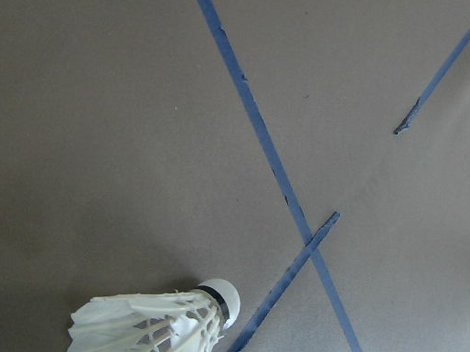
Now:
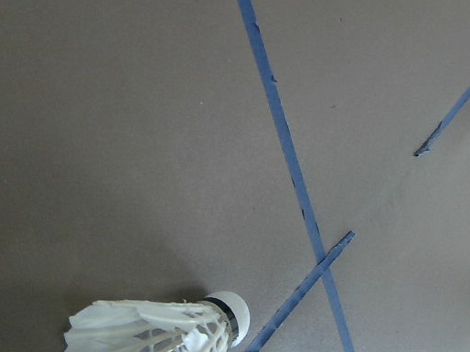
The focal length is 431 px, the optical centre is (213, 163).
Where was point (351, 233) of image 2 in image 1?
[336, 213]
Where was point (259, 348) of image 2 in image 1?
[255, 328]
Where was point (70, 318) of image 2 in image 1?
[72, 315]
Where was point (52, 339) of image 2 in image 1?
[58, 335]
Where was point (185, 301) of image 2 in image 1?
[177, 291]
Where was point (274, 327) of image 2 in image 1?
[268, 308]
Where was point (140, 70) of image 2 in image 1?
[114, 85]
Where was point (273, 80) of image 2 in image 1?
[244, 78]
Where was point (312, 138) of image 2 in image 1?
[288, 128]
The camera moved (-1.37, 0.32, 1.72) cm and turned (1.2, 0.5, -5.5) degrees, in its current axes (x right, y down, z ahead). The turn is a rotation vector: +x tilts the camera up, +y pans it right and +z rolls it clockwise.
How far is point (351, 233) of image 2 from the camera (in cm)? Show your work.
In image 1: (336, 213)
Lens distortion: small
Without the rotation = (336, 213) rotated by (-1.2, -0.5, 5.5) degrees = (327, 233)
Shift in x = 327 - 351 = -24 px
Pixels from centre = 327 - 213 = 114 px
Depth = (focal length * move right - pixels from centre * move ahead) / shift = (431 * (-1.37) - 114 * 1.72) / (-24) = (-590.47 - 196.08) / (-24) = -786.55 / (-24) = 32.8 cm
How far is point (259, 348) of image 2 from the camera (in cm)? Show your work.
In image 1: (255, 328)
Lens distortion: small
Without the rotation = (255, 328) rotated by (-1.2, -0.5, 5.5) degrees = (235, 341)
Shift in x = 235 - 259 = -24 px
Pixels from centre = 235 - 213 = 22 px
Depth = (focal length * move right - pixels from centre * move ahead) / shift = (431 * (-1.37) - 22 * 1.72) / (-24) = (-590.47 - 37.84) / (-24) = -628.31 / (-24) = 26.2 cm
